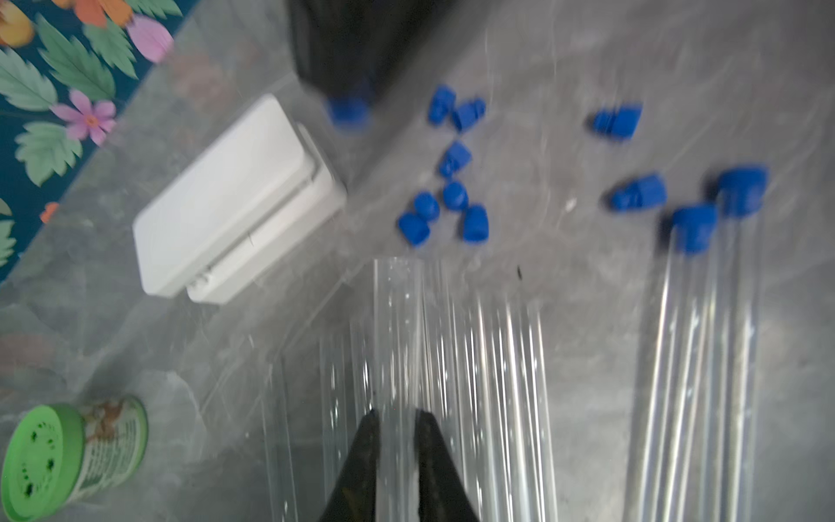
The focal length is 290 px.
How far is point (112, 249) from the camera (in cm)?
31.1
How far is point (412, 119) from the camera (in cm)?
22.0
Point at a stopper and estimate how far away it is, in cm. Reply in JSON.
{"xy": [693, 225], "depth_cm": 13.8}
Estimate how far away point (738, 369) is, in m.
0.132
